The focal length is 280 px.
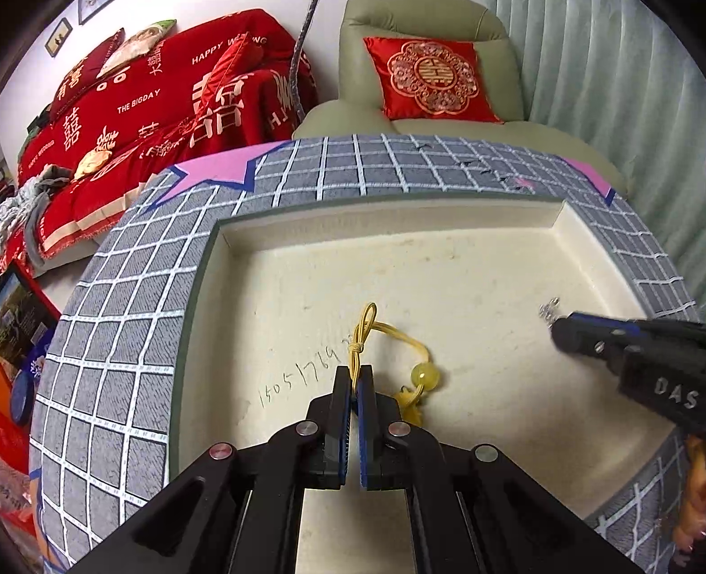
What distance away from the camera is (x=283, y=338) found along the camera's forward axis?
147 millimetres

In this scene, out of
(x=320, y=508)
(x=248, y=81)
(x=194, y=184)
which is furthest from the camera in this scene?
(x=248, y=81)

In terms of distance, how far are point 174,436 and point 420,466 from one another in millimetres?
96

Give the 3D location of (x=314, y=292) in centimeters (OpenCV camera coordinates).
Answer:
(-2.3, 0.3, 16.7)

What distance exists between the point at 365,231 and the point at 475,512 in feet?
0.577

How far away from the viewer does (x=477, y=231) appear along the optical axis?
0.201m

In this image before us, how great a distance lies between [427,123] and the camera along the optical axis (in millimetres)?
701

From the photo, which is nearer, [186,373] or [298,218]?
[186,373]

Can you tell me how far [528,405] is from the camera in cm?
11.4

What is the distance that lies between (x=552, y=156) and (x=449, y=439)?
0.484 meters

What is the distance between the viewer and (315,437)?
0.073 metres

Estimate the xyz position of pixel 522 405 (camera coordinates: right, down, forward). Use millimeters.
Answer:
(88, 60, 115)

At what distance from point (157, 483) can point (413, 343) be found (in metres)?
0.164

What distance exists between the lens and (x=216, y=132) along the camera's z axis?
1.989 feet

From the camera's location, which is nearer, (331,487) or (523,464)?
(331,487)

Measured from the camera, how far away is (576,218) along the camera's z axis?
0.178 metres

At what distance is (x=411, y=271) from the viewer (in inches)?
6.92

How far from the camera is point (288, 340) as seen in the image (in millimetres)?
146

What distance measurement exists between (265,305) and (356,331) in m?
0.061

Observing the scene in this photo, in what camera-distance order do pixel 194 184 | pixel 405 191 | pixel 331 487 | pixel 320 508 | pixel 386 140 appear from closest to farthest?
1. pixel 331 487
2. pixel 320 508
3. pixel 405 191
4. pixel 194 184
5. pixel 386 140

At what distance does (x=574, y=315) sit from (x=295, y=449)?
0.166 metres

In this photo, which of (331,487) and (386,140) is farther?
(386,140)

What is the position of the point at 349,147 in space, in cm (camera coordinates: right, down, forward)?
(-0.4, -17.3, 31.5)
